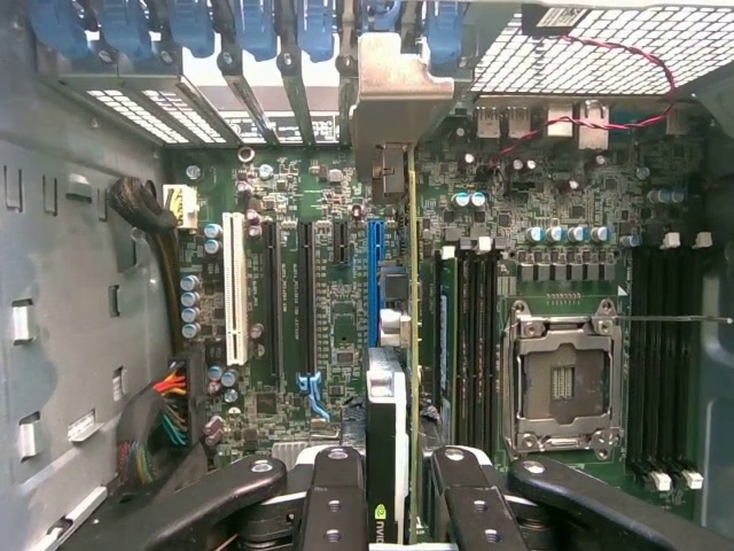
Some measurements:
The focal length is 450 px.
depth at the point at (134, 234)	0.214m
the motherboard at pixel (334, 230) or the point at (109, 513) farther away	The motherboard at pixel (334, 230)
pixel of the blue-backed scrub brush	No blue-backed scrub brush in view
the point at (521, 264) distance from lens	0.273m
lens-to-processor socket distance	0.279m
